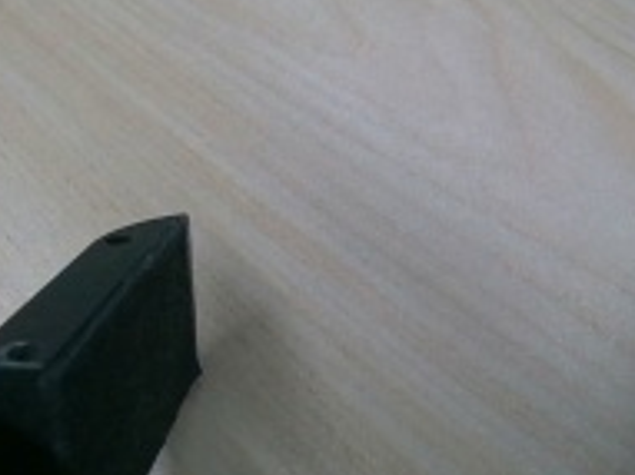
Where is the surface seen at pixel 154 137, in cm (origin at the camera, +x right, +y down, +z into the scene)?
(-2.7, -1.7, 12.6)

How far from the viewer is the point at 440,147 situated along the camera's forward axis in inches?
4.73

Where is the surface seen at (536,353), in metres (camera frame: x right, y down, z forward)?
(0.032, 0.017, 0.103)

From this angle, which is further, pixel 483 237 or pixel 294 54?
pixel 294 54

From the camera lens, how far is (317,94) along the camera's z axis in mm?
127

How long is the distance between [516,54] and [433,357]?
59 millimetres

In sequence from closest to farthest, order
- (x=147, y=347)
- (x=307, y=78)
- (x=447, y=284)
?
1. (x=147, y=347)
2. (x=447, y=284)
3. (x=307, y=78)

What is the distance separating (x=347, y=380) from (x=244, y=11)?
0.243ft

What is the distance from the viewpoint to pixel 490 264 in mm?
110

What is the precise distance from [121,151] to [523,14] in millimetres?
77

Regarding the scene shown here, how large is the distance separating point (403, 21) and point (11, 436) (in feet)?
0.33

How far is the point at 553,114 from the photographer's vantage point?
12.1 centimetres

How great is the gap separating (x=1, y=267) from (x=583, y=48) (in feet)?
0.35

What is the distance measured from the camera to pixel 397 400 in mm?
102

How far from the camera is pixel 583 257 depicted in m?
0.11

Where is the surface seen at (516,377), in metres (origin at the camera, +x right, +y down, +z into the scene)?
(0.029, 0.020, 0.102)

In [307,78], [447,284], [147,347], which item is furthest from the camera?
[307,78]

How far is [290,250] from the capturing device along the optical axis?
0.11m

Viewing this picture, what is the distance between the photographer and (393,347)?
0.11m

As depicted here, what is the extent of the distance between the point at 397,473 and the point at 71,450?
0.05 meters

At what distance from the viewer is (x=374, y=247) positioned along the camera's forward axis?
4.45 inches

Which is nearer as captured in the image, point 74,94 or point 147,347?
point 147,347

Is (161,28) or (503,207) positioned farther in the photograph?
(161,28)
